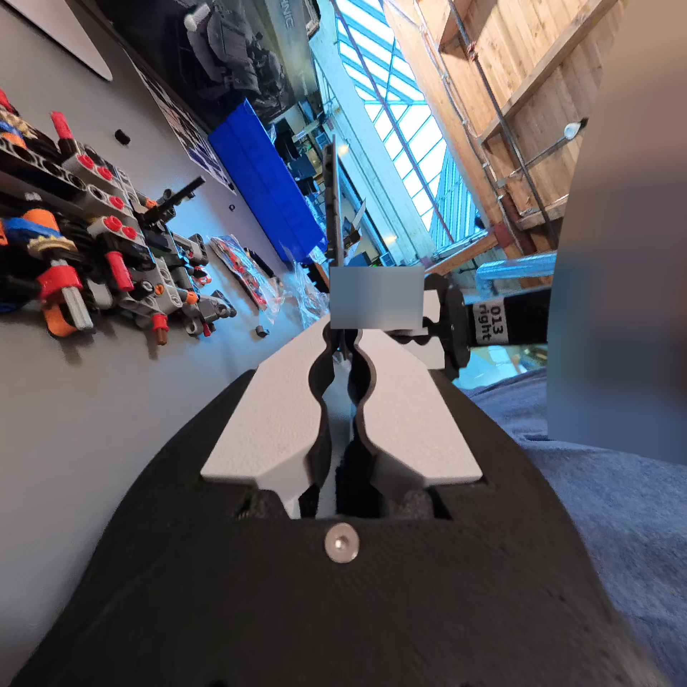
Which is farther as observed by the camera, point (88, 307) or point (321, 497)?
point (321, 497)

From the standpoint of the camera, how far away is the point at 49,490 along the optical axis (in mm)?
88

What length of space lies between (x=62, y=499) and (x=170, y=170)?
12.84 inches

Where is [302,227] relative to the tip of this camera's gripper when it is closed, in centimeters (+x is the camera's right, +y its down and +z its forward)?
(-8.3, -21.6, 42.5)

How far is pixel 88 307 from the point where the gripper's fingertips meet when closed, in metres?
0.107

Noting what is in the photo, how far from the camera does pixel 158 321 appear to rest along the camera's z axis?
145 mm

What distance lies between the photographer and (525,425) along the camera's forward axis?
0.914 feet

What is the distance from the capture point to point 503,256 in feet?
14.384

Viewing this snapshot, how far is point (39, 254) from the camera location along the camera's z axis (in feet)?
0.328

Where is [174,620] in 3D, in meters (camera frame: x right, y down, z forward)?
(-0.024, 0.040, 0.041)

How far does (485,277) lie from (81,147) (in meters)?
4.952

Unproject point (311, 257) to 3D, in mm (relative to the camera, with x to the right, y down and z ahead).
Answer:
(-69, -184, 615)

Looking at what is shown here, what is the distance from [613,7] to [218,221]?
3.578 meters

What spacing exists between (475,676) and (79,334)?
0.161 m

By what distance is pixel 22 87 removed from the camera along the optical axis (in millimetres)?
166

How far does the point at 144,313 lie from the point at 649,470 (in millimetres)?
339

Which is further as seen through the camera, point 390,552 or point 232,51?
point 232,51

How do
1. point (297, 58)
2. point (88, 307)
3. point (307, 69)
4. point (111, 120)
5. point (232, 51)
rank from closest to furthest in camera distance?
point (88, 307) → point (111, 120) → point (232, 51) → point (297, 58) → point (307, 69)

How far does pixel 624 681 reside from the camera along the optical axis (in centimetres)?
3.8

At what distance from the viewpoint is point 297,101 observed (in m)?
0.703

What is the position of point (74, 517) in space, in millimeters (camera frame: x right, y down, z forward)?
(-84, 54, 90)

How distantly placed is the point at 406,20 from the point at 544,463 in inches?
215.54

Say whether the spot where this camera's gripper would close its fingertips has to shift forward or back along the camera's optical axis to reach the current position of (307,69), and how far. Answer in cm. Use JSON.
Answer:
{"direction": "forward", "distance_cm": 47.7}

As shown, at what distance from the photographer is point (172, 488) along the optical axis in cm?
6.1

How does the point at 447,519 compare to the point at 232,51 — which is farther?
the point at 232,51

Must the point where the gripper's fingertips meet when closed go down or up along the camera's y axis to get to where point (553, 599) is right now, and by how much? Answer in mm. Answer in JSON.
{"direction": "down", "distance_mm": 54}

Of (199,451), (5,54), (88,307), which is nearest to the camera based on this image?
(199,451)
